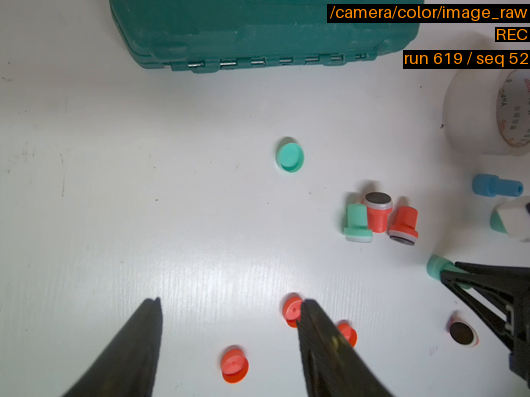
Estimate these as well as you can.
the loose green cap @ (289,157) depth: 24.3 centimeters
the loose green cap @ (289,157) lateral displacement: Right by 5.6 centimeters
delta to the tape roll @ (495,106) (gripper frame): Right by 26.6 centimeters, up by 2.5 centimeters, forward by 19.1 centimeters
